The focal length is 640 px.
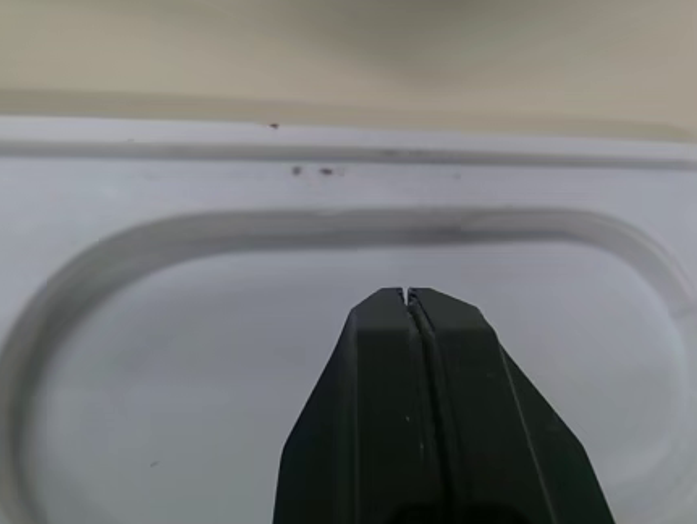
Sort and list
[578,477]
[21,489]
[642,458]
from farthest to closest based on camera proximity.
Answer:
1. [642,458]
2. [21,489]
3. [578,477]

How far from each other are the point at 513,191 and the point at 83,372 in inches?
3.24

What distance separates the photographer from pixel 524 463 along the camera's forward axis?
0.06 m

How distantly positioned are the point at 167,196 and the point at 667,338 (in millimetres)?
100

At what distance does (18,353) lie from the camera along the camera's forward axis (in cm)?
8.9

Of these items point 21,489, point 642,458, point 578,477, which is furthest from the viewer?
point 642,458

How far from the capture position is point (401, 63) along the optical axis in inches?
5.55

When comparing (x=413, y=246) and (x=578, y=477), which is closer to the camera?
(x=578, y=477)

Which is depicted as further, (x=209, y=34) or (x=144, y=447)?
(x=209, y=34)

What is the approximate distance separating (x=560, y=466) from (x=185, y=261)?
65mm

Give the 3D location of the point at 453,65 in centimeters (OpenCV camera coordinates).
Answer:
(2.4, -4.5, 14.6)

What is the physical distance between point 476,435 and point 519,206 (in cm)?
6.9

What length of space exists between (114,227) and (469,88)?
0.09 metres

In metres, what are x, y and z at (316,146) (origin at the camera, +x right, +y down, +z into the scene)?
(-0.006, -0.020, 0.112)

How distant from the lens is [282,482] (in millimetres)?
63

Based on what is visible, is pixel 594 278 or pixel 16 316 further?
pixel 594 278

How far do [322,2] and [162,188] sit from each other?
66mm

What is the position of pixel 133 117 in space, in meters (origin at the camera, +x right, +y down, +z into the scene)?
(-0.040, -0.027, 0.117)

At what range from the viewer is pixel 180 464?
0.302ft

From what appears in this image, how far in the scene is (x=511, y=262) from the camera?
123mm

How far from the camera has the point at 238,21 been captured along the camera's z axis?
13.2cm

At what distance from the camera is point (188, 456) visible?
93 millimetres

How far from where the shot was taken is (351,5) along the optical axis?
5.65 inches
